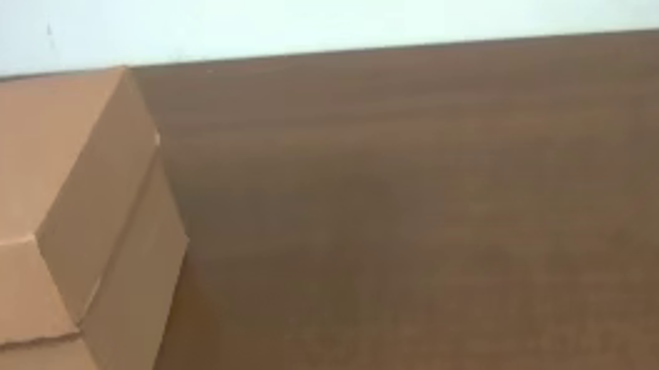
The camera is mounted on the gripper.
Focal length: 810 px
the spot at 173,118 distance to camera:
0.58 meters
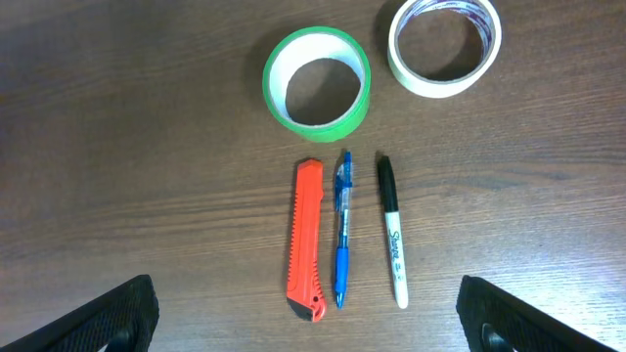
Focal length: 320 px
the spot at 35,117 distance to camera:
0.37 meters
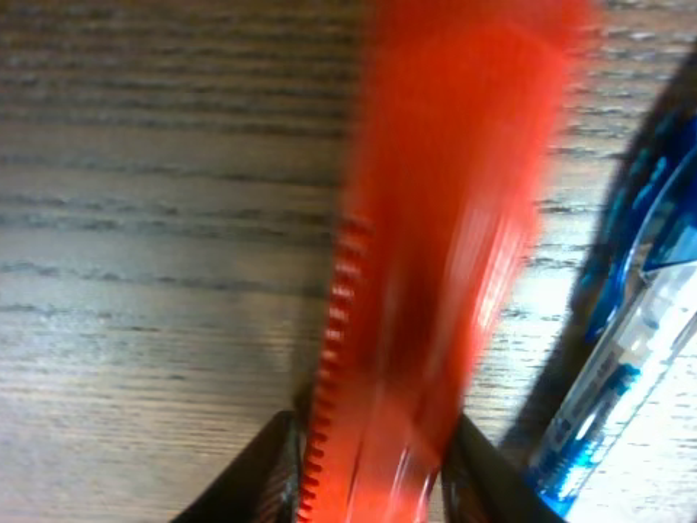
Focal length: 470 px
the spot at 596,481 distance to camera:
0.10 meters
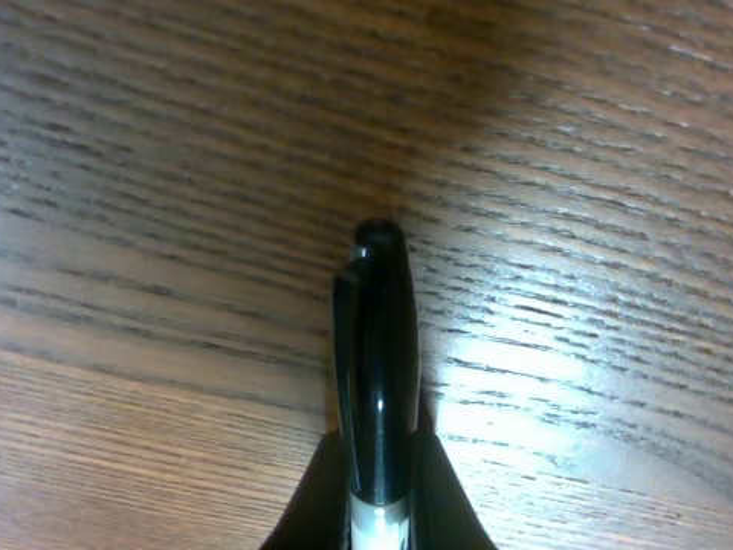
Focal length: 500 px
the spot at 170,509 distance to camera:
0.11 meters
